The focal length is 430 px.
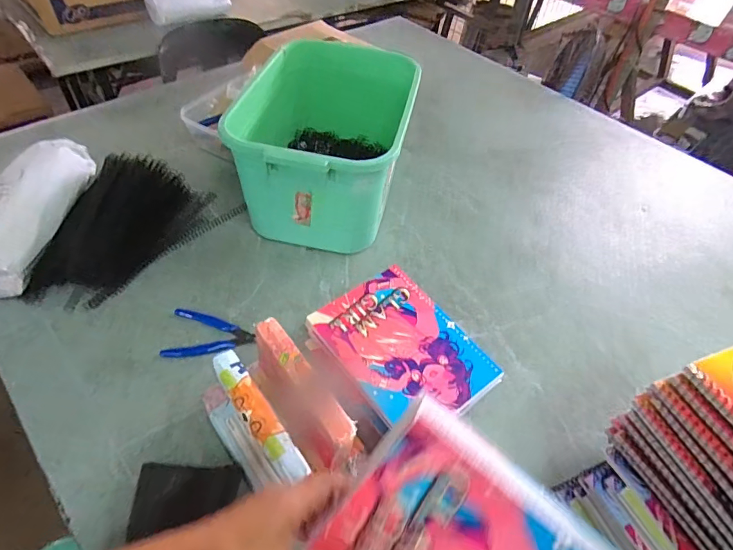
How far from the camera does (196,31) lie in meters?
1.43

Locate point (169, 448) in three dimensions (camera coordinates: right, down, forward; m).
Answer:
(-0.222, 0.196, 0.481)

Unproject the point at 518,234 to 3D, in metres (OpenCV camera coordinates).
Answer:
(0.263, -0.071, 0.739)

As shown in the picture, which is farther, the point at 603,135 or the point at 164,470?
the point at 603,135

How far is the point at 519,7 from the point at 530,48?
0.918 feet

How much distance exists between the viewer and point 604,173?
0.89m

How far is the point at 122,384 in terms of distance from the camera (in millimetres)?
525

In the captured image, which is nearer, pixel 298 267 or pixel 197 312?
pixel 197 312

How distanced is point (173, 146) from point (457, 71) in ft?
2.39

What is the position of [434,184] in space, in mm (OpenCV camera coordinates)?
(129, -172, 813)

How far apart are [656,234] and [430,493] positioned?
733 millimetres

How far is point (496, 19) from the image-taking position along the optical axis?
239.3 centimetres

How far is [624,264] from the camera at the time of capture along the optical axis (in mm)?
720

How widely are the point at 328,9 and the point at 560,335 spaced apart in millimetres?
1863

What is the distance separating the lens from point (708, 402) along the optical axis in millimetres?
316

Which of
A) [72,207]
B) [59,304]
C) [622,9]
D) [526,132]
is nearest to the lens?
[59,304]

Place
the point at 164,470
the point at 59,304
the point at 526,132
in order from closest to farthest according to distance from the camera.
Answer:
1. the point at 164,470
2. the point at 59,304
3. the point at 526,132

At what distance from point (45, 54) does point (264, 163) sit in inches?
55.63

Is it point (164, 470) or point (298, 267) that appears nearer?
point (164, 470)

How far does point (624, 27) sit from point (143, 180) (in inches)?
83.87

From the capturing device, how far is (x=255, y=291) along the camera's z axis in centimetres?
62.5

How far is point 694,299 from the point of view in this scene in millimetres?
682

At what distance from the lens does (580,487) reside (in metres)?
0.44
